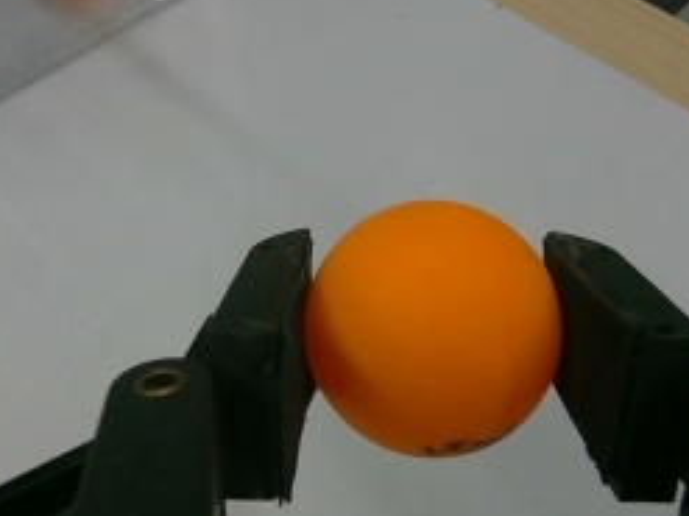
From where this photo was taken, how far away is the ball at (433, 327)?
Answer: The camera is 7.3 centimetres from the ball at (433, 327).
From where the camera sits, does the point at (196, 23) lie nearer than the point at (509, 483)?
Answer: no
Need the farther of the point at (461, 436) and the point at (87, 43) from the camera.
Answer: The point at (87, 43) lies farther out.
